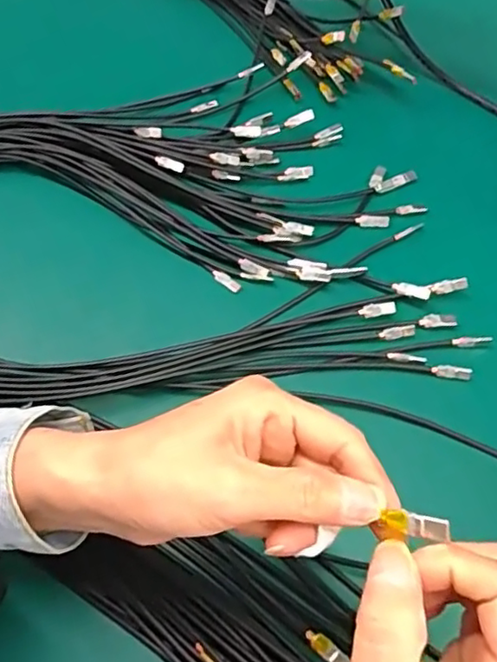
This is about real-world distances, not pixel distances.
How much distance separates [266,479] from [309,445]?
26 mm

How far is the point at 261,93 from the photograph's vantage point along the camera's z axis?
550mm

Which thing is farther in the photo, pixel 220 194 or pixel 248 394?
pixel 220 194

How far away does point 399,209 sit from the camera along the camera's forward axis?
0.485 meters

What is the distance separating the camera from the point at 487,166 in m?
0.509

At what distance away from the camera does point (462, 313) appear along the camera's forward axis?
1.437ft

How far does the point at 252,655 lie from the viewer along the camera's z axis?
333mm

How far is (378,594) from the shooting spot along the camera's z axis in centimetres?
20.4

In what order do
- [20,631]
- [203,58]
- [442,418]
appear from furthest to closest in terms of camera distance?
[203,58], [442,418], [20,631]

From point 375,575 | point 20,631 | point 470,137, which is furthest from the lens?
point 470,137

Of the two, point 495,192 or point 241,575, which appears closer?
point 241,575

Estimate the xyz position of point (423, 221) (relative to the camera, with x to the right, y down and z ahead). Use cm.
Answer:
(13.3, -8.5, 47.9)

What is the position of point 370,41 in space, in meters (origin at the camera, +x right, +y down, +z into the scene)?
(0.113, -0.273, 0.575)

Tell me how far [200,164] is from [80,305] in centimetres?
15.4

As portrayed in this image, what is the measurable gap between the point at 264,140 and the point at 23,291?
242 millimetres

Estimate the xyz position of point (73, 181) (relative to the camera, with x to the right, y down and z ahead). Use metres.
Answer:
(-0.152, -0.130, 0.508)

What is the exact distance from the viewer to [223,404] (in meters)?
0.242

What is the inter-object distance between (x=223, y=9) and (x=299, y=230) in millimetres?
309

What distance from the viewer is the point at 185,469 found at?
0.227 metres

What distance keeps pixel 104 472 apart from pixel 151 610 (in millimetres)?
142

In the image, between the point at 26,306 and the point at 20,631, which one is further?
the point at 26,306

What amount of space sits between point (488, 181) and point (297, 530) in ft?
1.226

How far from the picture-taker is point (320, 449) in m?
0.240
